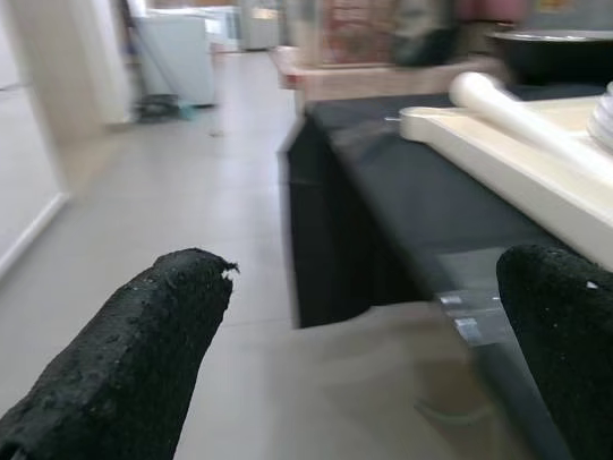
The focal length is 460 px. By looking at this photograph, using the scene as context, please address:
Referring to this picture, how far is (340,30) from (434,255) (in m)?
0.997

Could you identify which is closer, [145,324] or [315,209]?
[145,324]

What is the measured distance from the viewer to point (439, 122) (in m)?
0.594

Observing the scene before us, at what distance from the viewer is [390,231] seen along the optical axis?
418 millimetres

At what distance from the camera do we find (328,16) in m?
1.193

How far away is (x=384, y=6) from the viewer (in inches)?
46.71

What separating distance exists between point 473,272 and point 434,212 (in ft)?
0.348

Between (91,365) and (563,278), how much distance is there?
76mm

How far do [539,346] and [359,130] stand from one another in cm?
64.0

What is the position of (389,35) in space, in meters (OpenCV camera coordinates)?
(0.219, -0.515, 1.219)

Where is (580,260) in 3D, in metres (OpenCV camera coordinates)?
(0.051, 0.006, 0.085)

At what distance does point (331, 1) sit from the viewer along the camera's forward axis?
1175mm

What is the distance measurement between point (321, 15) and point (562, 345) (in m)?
1.253

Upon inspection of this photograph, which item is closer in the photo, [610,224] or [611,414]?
[611,414]

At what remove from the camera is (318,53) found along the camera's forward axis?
1237 mm

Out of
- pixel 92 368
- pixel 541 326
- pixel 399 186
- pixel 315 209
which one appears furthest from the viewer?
pixel 315 209

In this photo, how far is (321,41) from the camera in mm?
1223

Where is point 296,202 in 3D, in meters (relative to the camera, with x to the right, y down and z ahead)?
(-0.021, -0.057, 0.972)

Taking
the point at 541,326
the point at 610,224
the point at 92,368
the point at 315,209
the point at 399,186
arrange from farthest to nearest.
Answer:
the point at 315,209 → the point at 399,186 → the point at 610,224 → the point at 541,326 → the point at 92,368

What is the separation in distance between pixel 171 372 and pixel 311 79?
1223 mm

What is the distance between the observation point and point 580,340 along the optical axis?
7.2cm

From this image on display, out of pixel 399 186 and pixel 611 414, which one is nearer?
pixel 611 414

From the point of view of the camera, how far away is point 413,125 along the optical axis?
0.632m
